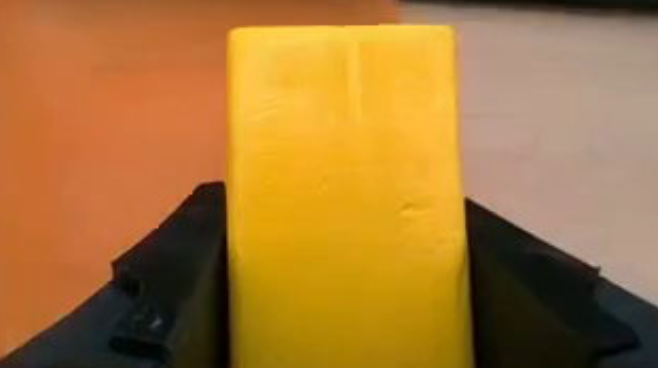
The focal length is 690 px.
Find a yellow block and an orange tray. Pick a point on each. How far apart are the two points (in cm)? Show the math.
Yellow block: at (348, 231), depth ~ 8.0 cm
Orange tray: at (98, 178), depth ~ 24.9 cm
Offset in the image plane ~ 7.1 cm
Depth offset = 24.9 - 8.0 = 16.9 cm
Total distance = sqrt(offset in the image plane**2 + depth offset**2) = sqrt(7.1**2 + 16.9**2) = 18.3 cm
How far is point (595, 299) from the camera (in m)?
0.069
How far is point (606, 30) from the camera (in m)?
0.289
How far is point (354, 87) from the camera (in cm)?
8.5
